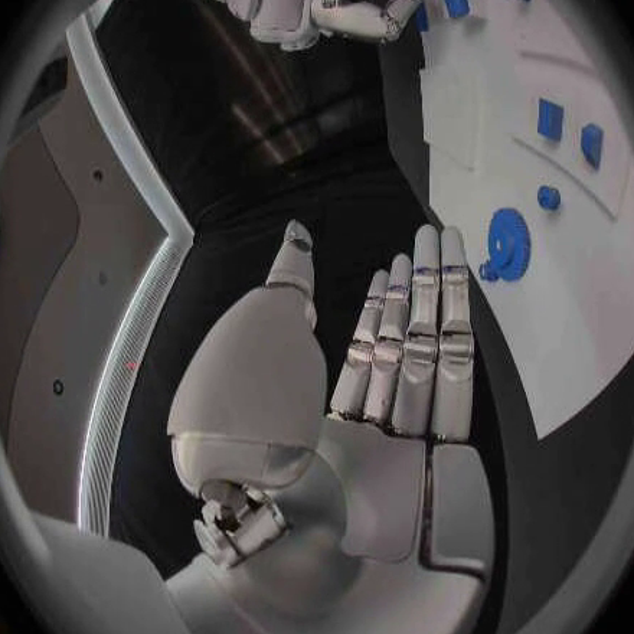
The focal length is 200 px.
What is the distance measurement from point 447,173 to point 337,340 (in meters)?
0.537

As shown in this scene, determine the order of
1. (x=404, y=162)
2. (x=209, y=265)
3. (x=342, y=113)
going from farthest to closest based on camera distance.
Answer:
(x=209, y=265), (x=342, y=113), (x=404, y=162)

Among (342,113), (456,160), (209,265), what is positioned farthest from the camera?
(209,265)

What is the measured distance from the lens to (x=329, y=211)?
1.041m

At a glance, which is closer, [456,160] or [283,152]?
[456,160]

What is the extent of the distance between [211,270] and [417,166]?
1.257 meters

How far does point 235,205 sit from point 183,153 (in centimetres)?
55.1

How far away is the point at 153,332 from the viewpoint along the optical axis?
1137mm

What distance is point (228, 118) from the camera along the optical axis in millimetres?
916

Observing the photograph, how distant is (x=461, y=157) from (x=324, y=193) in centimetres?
108.0

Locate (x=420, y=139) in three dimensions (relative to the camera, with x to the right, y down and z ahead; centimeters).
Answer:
(20.2, -27.8, 28.4)

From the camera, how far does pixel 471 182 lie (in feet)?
0.554

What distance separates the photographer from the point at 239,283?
100.3cm

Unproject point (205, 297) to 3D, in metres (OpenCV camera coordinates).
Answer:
(-0.677, -0.090, 1.062)

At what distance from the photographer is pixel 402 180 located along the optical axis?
96.2 cm

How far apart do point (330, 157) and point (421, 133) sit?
3.239ft

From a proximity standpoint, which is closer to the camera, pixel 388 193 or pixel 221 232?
pixel 388 193

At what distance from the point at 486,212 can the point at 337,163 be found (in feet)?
3.876

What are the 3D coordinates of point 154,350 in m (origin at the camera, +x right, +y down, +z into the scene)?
(-1.084, 0.192, 1.030)

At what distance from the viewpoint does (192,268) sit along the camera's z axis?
4.260 ft

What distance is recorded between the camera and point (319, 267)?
86.0 centimetres

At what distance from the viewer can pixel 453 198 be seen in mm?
224

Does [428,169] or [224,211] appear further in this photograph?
[224,211]
